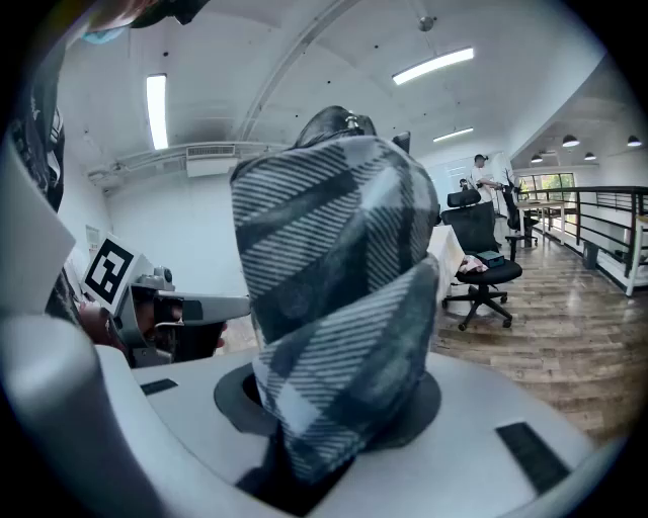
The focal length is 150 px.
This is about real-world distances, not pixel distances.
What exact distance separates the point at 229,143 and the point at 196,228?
1.637 m

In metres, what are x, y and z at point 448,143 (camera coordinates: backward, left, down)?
(-3.128, -3.629, -3.530)

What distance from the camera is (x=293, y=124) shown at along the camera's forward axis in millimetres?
2591

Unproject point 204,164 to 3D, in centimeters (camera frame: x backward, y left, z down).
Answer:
(-198.0, 214.4, -170.2)

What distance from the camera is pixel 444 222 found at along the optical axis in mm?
1298

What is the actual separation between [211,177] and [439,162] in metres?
6.093

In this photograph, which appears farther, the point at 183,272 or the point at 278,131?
the point at 278,131

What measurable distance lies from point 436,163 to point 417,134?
44.61 inches

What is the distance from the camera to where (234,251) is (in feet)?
9.205

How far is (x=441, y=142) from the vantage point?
10.635 ft

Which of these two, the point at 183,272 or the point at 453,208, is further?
the point at 183,272

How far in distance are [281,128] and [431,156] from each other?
14.527 ft

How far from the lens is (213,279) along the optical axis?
8.337ft

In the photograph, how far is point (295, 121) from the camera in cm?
250.8

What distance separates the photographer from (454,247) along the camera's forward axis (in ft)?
2.734

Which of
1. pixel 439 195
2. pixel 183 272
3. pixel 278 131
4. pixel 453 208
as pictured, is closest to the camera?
pixel 453 208

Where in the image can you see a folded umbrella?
[333, 303]

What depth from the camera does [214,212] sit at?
2.523 metres
